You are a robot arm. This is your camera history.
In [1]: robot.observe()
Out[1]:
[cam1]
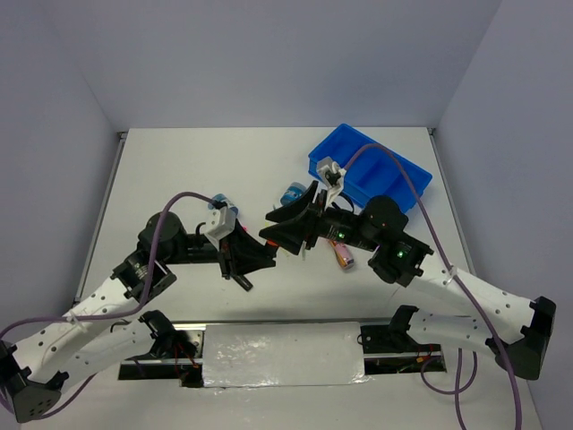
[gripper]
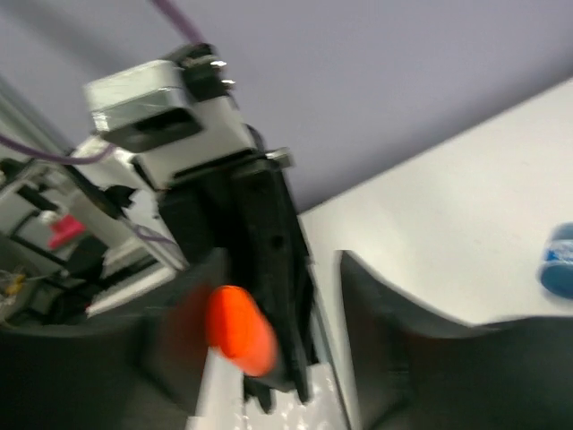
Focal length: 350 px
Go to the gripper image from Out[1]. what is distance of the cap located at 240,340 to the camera 120 mm.
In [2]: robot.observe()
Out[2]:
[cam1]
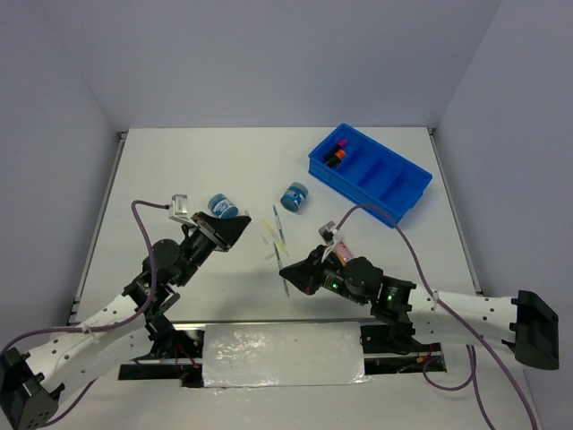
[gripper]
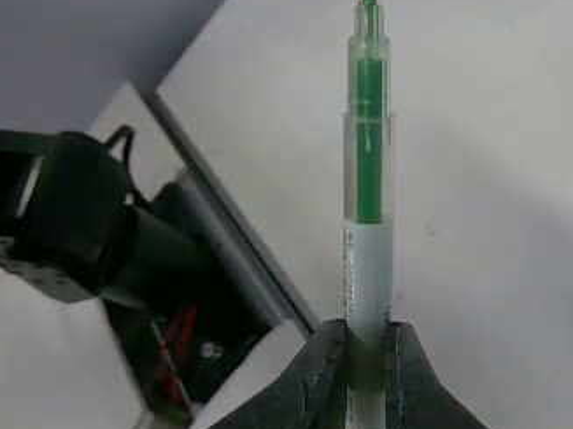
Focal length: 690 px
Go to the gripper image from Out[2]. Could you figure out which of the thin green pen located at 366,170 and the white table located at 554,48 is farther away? The white table.
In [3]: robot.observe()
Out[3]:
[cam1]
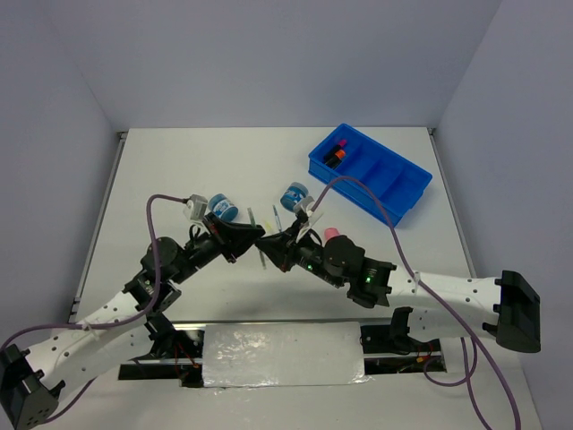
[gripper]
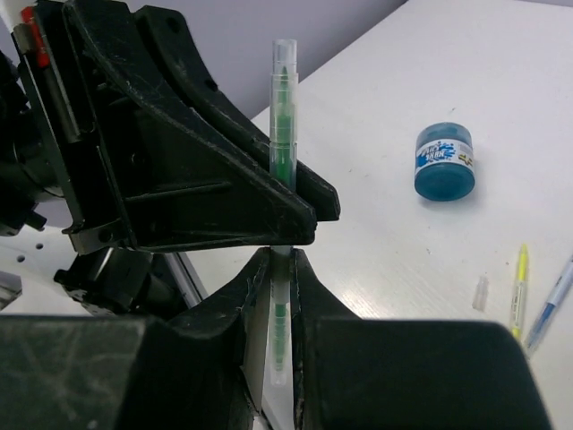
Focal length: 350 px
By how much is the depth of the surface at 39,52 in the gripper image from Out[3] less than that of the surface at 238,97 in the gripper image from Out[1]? 525 mm.
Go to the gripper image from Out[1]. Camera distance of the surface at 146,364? 69 mm.
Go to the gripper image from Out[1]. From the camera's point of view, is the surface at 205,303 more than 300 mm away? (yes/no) No.
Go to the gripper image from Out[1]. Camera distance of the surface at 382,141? 759 mm.
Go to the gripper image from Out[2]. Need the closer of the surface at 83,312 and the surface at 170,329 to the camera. The surface at 170,329.
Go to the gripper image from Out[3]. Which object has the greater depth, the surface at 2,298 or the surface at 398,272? The surface at 2,298.
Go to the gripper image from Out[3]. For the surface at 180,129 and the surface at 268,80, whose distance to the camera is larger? The surface at 268,80.
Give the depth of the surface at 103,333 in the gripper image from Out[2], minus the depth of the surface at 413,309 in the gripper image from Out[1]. 472 mm.
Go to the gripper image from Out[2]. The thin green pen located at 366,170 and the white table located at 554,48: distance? 282 mm.
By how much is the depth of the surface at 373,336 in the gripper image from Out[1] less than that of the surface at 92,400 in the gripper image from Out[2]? 454 mm.
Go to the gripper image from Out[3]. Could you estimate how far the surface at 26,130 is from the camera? 172 mm.
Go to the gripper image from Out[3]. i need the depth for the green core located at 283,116 119 mm.
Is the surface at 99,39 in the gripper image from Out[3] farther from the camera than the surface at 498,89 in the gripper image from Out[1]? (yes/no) No.
